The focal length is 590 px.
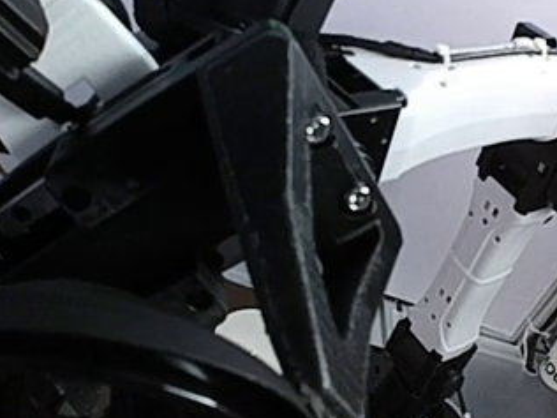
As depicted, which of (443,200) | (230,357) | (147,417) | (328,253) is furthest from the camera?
(443,200)

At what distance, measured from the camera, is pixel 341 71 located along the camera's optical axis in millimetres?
283

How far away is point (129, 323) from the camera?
0.070m

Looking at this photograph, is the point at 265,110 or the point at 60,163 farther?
the point at 60,163

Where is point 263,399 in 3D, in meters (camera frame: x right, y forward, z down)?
(-0.002, 0.074, 0.025)

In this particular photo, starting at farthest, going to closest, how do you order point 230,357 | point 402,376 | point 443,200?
1. point 443,200
2. point 402,376
3. point 230,357

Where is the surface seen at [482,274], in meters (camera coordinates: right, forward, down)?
(0.179, 0.502, 0.058)

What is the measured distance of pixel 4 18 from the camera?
0.382 ft

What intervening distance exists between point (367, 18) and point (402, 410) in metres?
0.440

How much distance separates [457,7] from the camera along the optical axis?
625 mm

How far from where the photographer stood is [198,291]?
165mm

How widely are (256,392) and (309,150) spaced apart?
71 mm

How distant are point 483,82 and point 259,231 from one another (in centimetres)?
25.8

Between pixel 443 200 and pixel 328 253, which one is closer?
pixel 328 253

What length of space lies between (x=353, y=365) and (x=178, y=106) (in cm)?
7.1

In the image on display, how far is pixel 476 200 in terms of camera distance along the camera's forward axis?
1.593 ft

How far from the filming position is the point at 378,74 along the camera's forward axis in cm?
29.4

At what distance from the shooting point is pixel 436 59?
0.317 metres

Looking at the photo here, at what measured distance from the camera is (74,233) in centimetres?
15.3

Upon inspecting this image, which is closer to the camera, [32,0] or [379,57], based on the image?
[32,0]

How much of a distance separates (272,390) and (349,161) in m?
0.077

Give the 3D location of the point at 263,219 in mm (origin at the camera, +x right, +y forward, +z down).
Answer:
(-3, 105, 2)

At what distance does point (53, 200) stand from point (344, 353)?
91mm
